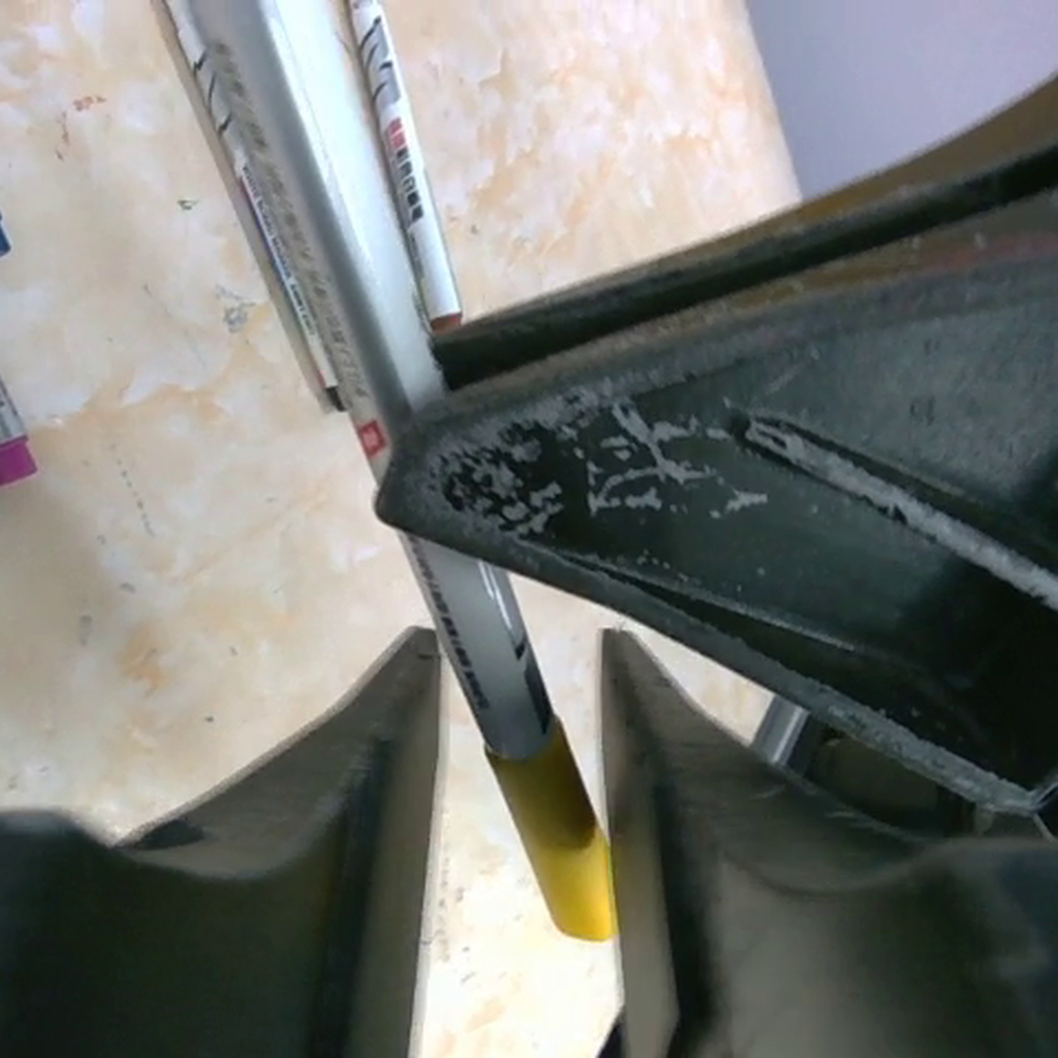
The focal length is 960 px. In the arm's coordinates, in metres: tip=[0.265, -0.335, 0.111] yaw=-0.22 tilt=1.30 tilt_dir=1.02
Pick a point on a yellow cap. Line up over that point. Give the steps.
Yellow cap: pixel (545, 794)
Going straight down, the gripper lands at: (518, 652)
Gap right in the picture ≈ -0.012 m (as if seen from straight overhead; perspective puts the point's pixel right of the landing spot)
Gap up in the picture ≈ -0.021 m
Picture right, in the arm's axes = (cos(yaw), sin(yaw)) = (cos(-0.22), sin(-0.22)) = (0.976, -0.218)
Picture up, in the arm's axes = (-sin(yaw), cos(yaw)) = (0.218, 0.976)
Move = gap right · picture right + gap up · picture up = -0.012 · (0.976, -0.218) + (-0.021) · (0.218, 0.976) = (-0.016, -0.018) m
Goal = tip + move = (0.265, -0.335) + (-0.016, -0.018) = (0.249, -0.353) m
Length of the move = √((-0.016)² + (-0.018)²) = 0.024 m
Already lined up (within 0.02 m)? 0.024 ≥ 0.02, so no
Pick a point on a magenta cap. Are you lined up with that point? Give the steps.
Magenta cap: pixel (5, 461)
Going straight down, the gripper lands at: (518, 652)
Gap right in the picture ≈ -0.047 m
Gap up in the picture ≈ 0.039 m
Picture right, in the arm's axes = (cos(yaw), sin(yaw)) = (cos(-0.22), sin(-0.22)) = (0.976, -0.218)
Picture up, in the arm's axes = (-sin(yaw), cos(yaw)) = (0.218, 0.976)
Move = gap right · picture right + gap up · picture up = -0.047 · (0.976, -0.218) + 0.039 · (0.218, 0.976) = (-0.037, 0.048) m
Goal = tip + move = (0.265, -0.335) + (-0.037, 0.048) = (0.228, -0.287) m
Length of the move = √((-0.037)² + 0.048²) = 0.061 m
Lined up (within 0.02 m)? 0.061 ≥ 0.02, so no
